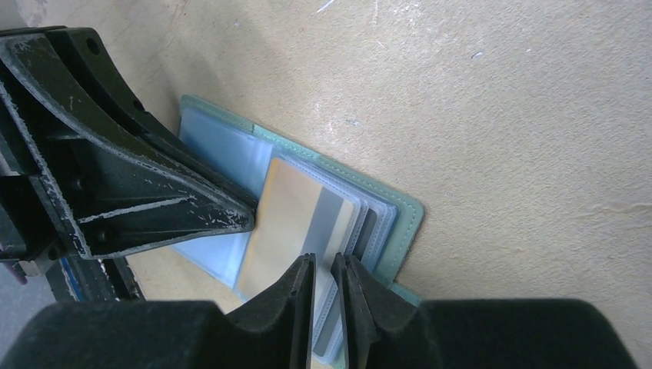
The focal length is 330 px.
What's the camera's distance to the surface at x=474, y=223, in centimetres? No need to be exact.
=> 14 centimetres
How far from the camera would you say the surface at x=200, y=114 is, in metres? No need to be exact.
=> 0.20 metres
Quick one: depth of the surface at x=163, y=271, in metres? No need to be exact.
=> 0.26 metres
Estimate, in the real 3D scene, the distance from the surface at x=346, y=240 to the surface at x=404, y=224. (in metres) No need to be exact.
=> 0.03 metres
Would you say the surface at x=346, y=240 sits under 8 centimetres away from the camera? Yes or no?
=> No
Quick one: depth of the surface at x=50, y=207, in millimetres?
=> 151 millimetres
